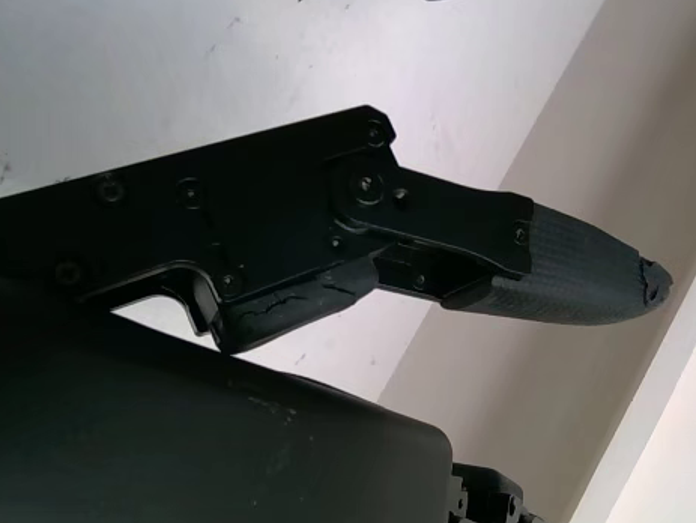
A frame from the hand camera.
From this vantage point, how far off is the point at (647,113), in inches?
24.6 inches.
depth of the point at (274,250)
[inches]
3.2 inches.
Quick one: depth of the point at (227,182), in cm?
8.2 centimetres.
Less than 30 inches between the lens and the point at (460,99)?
Yes.
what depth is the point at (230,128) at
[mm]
280 millimetres.
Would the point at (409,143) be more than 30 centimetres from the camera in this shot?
Yes.
